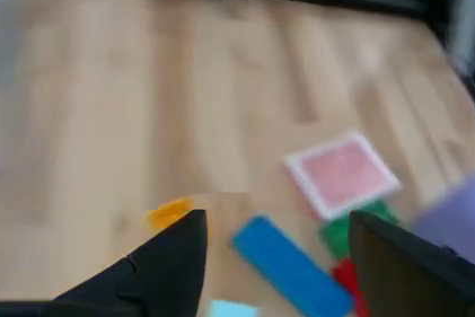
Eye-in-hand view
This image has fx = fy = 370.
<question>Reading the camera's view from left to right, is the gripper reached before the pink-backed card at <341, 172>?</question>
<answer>yes</answer>
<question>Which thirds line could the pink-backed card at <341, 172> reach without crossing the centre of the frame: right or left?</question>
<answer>right</answer>
